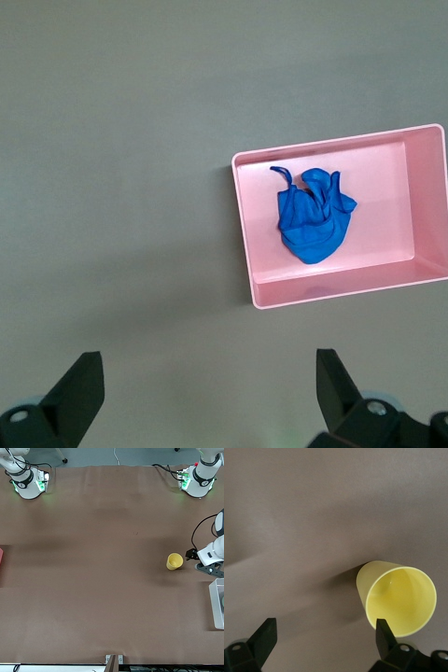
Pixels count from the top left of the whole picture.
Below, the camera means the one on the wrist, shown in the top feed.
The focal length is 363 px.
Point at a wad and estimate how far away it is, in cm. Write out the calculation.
Position in the image: (313, 224)
Opposite edges: (311, 169), (323, 259)
Size in pixels = √((323 - 311)² + (259 - 169)²) = 91 px
Real size ≈ 15.9 cm
Depth = focal length × real size / size in pixels = 363 × 15.9 / 91 = 63.4 cm
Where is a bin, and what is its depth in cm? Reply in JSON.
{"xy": [398, 210], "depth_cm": 64.5}
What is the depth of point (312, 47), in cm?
60.6
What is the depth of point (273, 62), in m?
0.607
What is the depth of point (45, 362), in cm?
66.3
